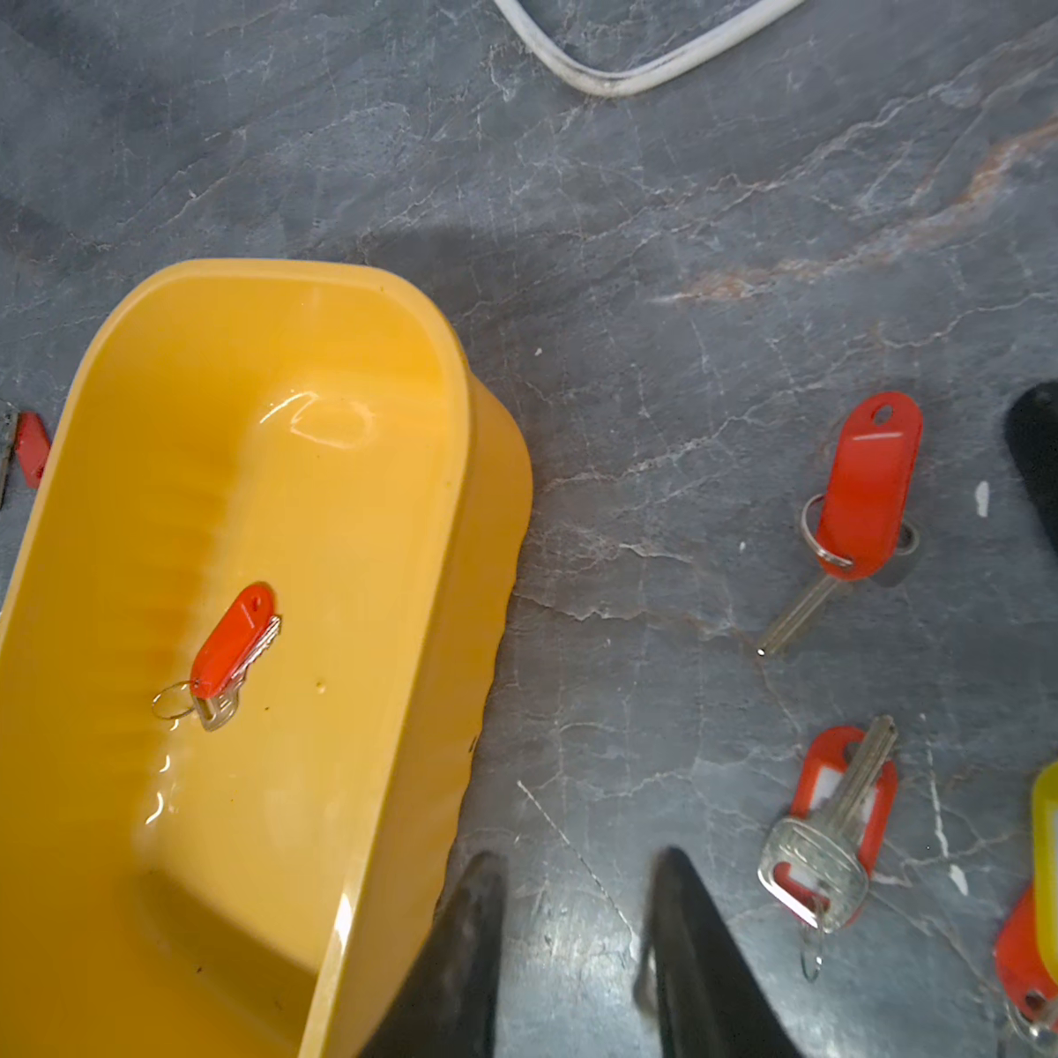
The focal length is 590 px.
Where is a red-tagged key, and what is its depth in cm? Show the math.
Position in the image: (33, 438)
Opposite edges: (32, 412), (32, 488)
Size in the image = 488 − 412 = 76 px
True size ≈ 4.2 cm
Depth = focal length × true size ÷ size in the image = 590 × 4.2 ÷ 76 = 32.6 cm
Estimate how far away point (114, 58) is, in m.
0.359
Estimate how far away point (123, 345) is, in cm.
20.5
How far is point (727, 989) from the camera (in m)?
0.065
